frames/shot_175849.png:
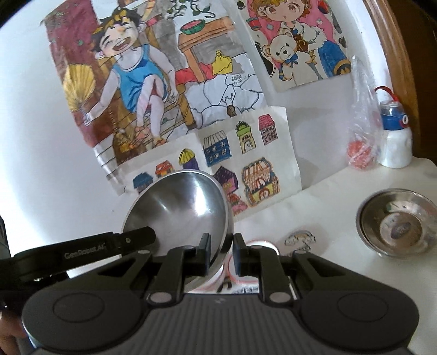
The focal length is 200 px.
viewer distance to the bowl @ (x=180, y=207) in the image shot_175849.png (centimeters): 19.9
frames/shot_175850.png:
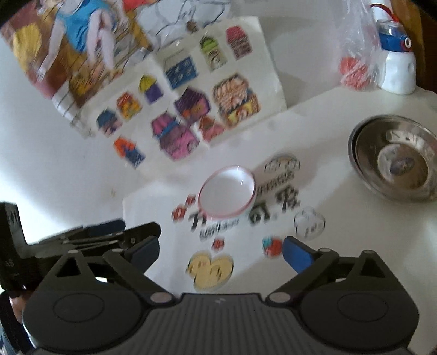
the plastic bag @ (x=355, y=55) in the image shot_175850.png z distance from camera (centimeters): 26.9
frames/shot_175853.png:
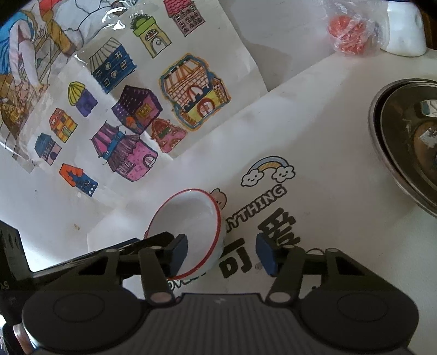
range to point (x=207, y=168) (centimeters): 27.1
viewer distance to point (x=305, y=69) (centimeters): 28.4
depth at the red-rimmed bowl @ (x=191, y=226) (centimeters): 18.6
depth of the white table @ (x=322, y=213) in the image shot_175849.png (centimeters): 38.9
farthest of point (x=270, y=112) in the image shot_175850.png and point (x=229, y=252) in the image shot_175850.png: point (x=270, y=112) in the image shot_175850.png
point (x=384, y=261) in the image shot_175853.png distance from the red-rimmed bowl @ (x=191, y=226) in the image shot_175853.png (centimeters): 17.0
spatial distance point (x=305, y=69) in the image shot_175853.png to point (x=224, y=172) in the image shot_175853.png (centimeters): 24.0
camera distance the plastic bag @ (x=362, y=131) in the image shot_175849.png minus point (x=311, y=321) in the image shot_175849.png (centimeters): 32.2
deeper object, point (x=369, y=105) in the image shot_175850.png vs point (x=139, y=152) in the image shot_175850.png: point (x=139, y=152) in the image shot_175850.png
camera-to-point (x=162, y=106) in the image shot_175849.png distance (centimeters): 36.4
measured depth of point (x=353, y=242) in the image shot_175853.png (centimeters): 12.8
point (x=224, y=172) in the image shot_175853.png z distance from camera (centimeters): 24.8
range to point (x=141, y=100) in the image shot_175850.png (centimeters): 33.7
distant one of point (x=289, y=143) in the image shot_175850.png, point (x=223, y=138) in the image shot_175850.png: point (x=223, y=138) in the image shot_175850.png
